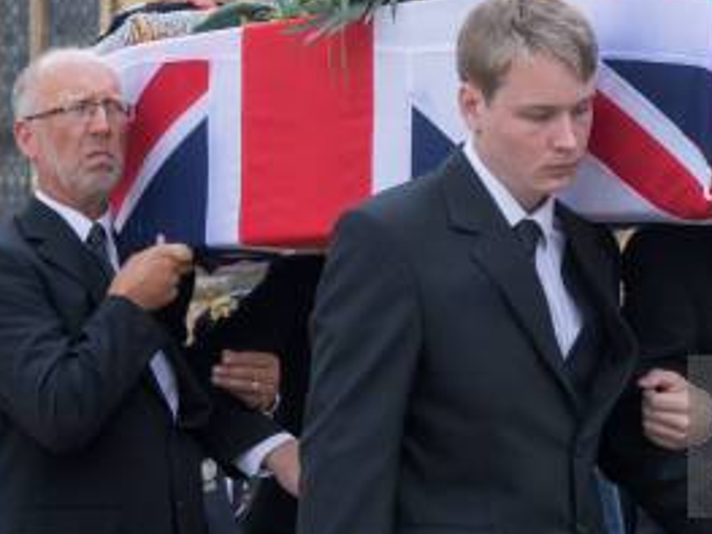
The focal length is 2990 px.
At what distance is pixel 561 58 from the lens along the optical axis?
558 centimetres

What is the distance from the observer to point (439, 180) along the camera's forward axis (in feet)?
18.9

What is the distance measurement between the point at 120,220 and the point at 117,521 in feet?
3.53

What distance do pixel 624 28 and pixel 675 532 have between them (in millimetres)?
1061

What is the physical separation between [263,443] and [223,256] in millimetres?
636

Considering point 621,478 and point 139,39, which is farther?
point 139,39

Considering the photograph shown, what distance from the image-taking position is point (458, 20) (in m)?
6.63

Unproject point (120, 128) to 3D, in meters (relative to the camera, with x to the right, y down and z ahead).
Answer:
(-0.54, -0.32, 6.93)

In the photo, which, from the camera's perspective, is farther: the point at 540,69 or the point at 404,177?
the point at 404,177

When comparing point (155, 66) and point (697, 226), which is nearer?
point (697, 226)

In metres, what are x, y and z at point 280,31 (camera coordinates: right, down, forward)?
(-0.18, -0.55, 7.04)

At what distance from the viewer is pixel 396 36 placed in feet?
22.1

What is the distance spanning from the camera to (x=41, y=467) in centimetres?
665

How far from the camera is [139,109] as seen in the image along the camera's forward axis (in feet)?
24.4

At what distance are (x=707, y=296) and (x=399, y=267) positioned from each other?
0.81 metres

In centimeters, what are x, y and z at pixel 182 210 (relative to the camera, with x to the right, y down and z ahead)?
(-41, -14, 722)

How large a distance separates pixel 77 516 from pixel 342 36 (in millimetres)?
1242

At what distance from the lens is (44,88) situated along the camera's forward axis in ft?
22.5

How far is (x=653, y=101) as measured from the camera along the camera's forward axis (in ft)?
20.3

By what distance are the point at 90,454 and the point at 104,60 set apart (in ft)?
3.18

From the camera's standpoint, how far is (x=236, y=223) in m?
7.06
